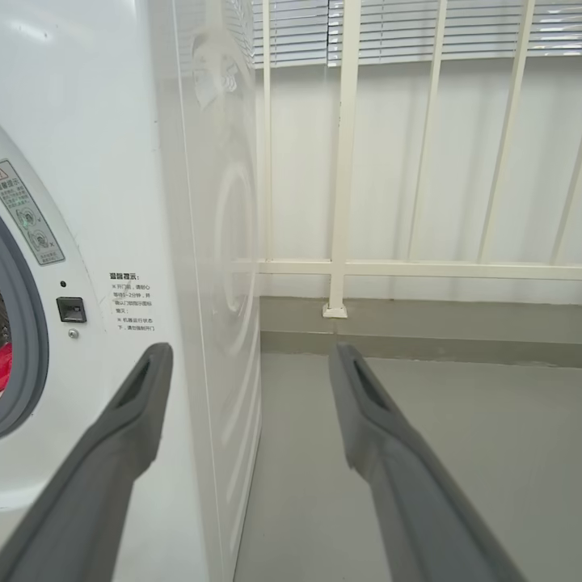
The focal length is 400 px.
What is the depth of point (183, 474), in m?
0.36
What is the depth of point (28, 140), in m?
0.26
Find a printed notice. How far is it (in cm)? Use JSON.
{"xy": [132, 292], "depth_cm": 29.1}
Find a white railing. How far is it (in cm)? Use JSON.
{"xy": [556, 272], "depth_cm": 111.3}
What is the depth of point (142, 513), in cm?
39.4
